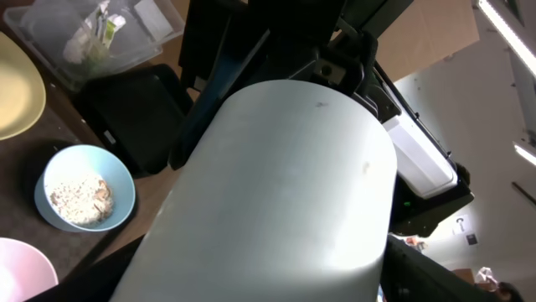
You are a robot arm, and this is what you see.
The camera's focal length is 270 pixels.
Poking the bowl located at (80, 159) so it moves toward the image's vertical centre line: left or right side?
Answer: left
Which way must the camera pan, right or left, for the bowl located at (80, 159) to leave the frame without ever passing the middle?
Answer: right
